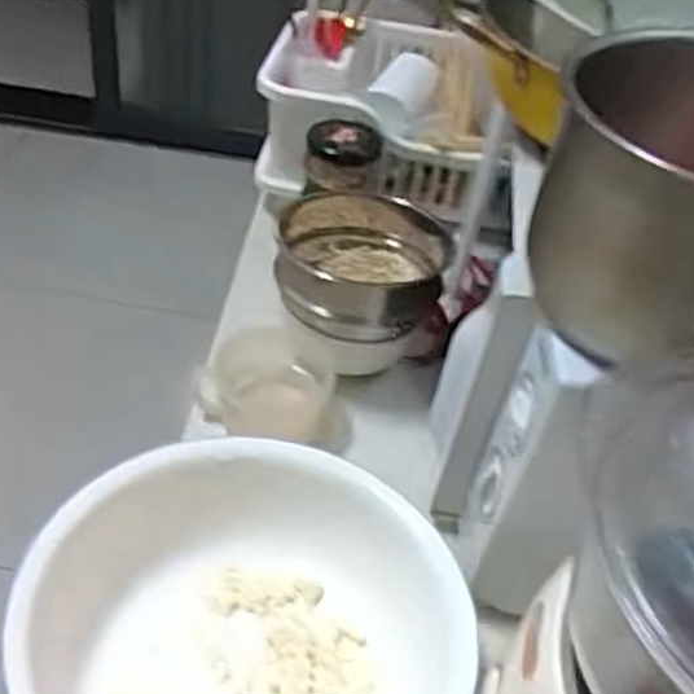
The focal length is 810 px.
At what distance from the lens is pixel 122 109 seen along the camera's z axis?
278.1 cm

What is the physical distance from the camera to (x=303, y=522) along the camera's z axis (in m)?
0.617

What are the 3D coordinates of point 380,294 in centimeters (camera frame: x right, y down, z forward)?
(2.6, -4.2, 71.5)

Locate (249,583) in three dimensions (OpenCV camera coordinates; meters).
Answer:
(-0.079, 0.189, 0.625)

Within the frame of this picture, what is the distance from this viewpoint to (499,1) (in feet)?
2.270

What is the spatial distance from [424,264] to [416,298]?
0.423 ft

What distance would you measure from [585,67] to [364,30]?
0.656 metres

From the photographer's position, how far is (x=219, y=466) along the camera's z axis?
0.609 m

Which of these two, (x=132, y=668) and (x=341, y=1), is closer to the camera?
(x=132, y=668)

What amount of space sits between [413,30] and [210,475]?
2.455 ft

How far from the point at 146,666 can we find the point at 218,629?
0.196 feet

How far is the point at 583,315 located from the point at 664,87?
0.157m

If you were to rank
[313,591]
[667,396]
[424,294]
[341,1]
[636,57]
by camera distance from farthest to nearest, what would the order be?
[341,1]
[424,294]
[313,591]
[636,57]
[667,396]

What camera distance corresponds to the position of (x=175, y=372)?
6.975 feet

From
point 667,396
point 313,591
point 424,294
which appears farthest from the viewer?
point 424,294

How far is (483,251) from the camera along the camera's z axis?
99.8 cm

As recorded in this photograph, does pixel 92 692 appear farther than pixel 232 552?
No

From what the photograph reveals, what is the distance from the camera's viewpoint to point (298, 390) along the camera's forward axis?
77.7 centimetres

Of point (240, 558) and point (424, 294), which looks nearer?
point (240, 558)

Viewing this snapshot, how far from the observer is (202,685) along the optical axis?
21.98 inches

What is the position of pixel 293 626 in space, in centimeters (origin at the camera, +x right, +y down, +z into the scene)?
(-4.2, 21.2, 59.3)

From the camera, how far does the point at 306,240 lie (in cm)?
87.8

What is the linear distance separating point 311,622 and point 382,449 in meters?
0.232
